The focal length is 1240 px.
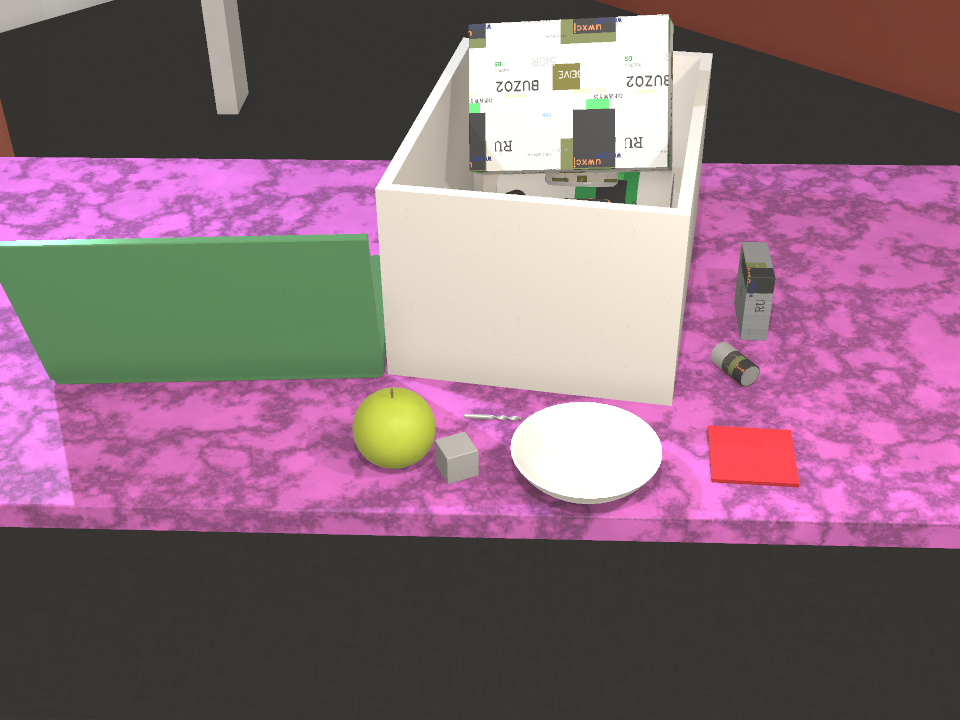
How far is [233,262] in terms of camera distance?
1156 millimetres

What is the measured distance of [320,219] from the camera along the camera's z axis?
1.60 metres

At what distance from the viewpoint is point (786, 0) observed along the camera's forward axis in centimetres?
400.6

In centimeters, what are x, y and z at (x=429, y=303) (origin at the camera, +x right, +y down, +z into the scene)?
(-5.1, -5.7, 125.9)

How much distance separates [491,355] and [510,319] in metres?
0.05

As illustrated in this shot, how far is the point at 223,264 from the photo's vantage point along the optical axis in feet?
3.80

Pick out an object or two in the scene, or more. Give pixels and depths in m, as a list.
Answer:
- box (754, 291): 1.328 m
- bowl (586, 452): 1.206 m

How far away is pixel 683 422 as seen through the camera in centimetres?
124.9

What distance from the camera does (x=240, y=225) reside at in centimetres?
159.0

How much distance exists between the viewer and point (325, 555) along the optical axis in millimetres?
2243

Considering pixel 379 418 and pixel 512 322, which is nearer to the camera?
pixel 379 418

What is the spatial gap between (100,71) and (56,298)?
3.15m

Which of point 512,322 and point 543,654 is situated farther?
point 543,654

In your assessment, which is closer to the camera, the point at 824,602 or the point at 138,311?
the point at 138,311

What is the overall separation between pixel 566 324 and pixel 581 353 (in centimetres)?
3.7

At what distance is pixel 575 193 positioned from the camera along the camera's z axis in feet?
4.94

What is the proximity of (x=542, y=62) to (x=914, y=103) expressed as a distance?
2.79 m

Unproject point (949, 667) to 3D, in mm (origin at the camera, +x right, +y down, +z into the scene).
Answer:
(760, 498, 2015)
